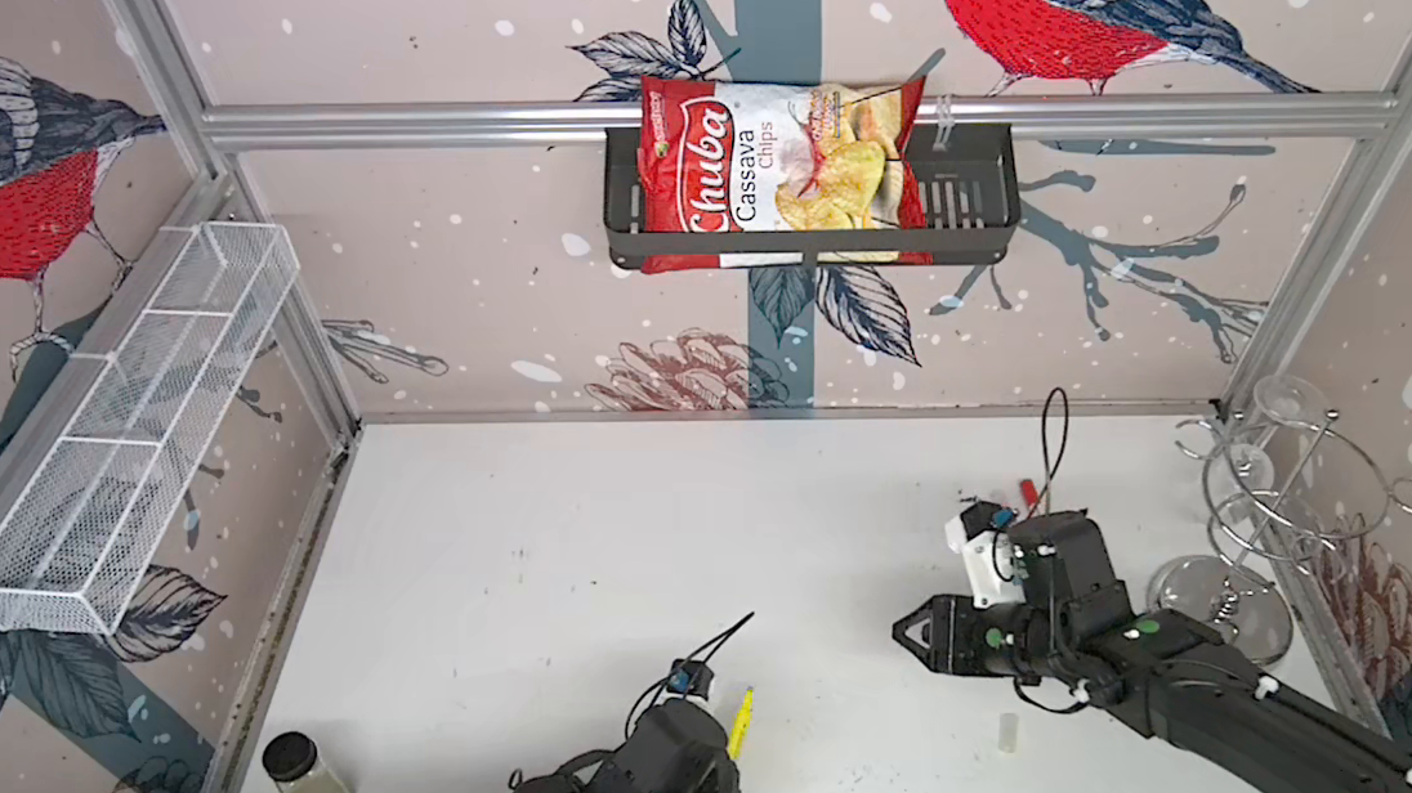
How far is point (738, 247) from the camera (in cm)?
90.8
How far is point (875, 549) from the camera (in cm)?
109.5
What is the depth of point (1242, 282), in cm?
112.3
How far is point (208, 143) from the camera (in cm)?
94.5
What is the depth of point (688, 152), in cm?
89.0
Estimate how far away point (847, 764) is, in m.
0.925
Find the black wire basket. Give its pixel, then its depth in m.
(974, 188), 0.963 m
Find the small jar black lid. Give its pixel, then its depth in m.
(291, 756), 0.844 m
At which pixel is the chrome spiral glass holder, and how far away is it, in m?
(1287, 483), 1.162 m
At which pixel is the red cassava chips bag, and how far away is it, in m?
(732, 173), 0.899 m
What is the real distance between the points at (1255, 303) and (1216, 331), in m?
0.056
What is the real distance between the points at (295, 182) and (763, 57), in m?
0.521
